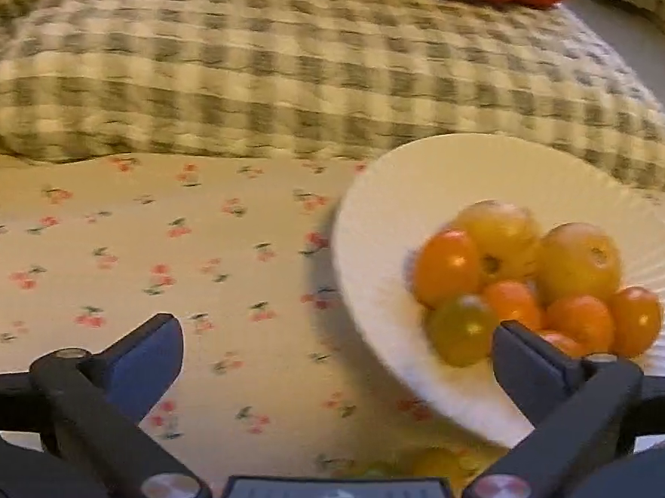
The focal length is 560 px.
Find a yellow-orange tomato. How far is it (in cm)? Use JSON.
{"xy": [444, 270], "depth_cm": 25.1}
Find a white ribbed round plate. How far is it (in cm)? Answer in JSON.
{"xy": [419, 185], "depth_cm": 30.9}
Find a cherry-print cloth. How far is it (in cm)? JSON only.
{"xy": [25, 264], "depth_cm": 26.4}
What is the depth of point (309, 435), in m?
0.226
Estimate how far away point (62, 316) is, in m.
0.248
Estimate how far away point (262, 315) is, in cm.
27.0
